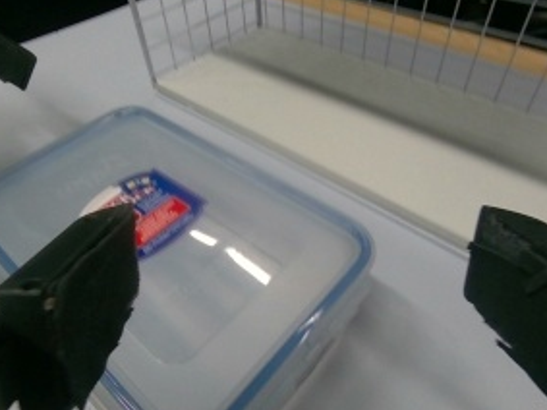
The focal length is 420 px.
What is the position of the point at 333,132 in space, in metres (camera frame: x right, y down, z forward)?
(0.046, -0.057, 0.331)

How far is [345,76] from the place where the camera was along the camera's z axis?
389mm

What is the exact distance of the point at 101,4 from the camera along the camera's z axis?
0.649 metres

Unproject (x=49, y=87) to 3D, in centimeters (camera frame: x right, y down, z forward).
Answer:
(-23.2, -12.1, 42.6)

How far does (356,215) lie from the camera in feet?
0.944

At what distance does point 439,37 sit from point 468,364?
364mm

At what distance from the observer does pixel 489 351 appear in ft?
0.716

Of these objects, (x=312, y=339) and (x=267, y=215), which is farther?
(x=267, y=215)

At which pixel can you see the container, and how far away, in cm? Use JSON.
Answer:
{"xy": [171, 267], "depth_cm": 17.6}

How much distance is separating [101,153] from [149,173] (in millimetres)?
39

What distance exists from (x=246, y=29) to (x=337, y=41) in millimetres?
114

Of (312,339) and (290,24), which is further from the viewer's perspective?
(290,24)

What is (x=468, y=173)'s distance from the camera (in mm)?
293

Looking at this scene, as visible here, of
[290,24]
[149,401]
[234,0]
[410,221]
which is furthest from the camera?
[234,0]

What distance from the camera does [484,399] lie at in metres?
0.202

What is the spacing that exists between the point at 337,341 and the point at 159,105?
0.278 metres

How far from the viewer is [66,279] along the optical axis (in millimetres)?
64

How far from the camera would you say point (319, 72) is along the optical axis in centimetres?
39.7
